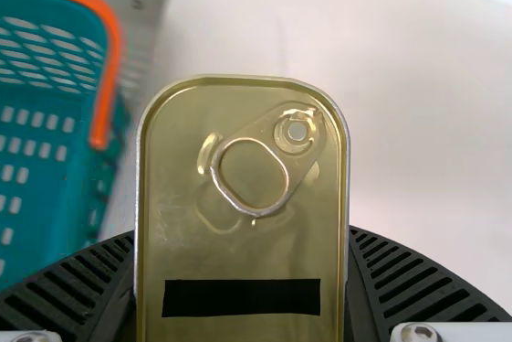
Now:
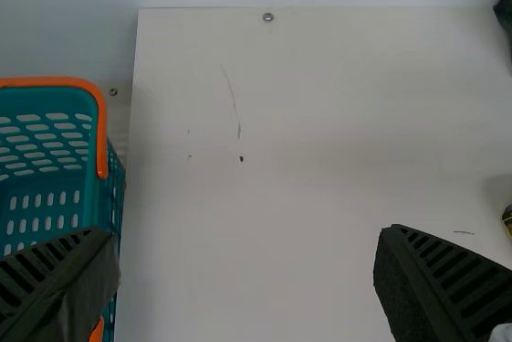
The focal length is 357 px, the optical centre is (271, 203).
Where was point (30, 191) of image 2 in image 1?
[14, 103]
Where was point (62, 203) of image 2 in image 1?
[50, 128]
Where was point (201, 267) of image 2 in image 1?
hidden
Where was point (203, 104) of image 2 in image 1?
[241, 67]
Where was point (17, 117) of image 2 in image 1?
[6, 18]
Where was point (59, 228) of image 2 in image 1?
[43, 157]
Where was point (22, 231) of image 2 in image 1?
out of view
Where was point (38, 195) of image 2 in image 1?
[23, 110]
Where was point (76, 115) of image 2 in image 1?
[81, 38]
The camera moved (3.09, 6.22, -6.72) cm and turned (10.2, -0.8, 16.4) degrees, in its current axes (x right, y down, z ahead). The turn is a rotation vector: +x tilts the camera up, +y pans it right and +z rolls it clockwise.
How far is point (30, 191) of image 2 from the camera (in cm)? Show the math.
Match in image 1: (14, 103)
Lens distortion: small
Corrected for the turn = (14, 103) rotated by (-10.2, 0.8, -16.4) degrees = (17, 242)
Disparity in y = 242 − 191 = 51 px
Pixels from centre = 242 − 203 = 39 px
Depth = (focal length × move down − pixels from centre × move ahead) ÷ disparity = (357 × 6.22 − 39 × (-6.72)) ÷ 51 = (2220.54 − (-262.08)) ÷ 51 = 2482.62 ÷ 51 = 48.7 cm
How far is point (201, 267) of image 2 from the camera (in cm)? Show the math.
Match in image 1: hidden, so can't triangulate
Depth ≈ 36.3 cm
